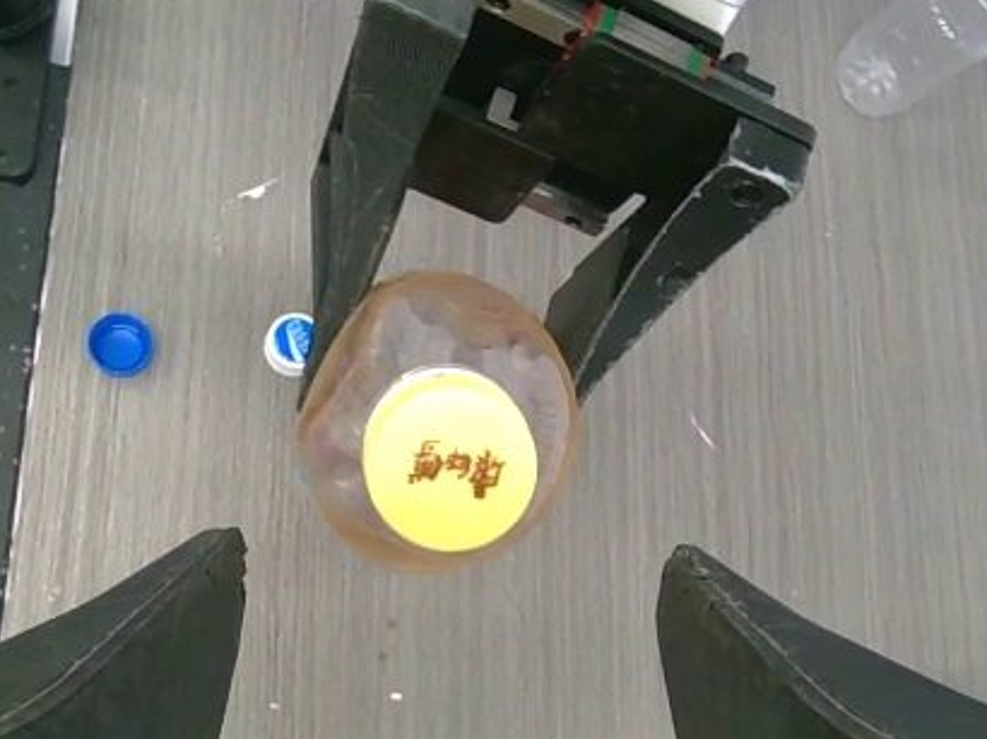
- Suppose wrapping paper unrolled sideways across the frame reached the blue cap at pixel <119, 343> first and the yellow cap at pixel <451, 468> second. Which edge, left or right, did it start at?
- Left
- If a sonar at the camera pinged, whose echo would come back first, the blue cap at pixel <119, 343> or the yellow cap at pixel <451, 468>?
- The yellow cap
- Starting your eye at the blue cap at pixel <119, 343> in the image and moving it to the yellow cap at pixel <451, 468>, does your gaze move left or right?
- Right
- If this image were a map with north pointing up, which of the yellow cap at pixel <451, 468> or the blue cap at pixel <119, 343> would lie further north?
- The blue cap
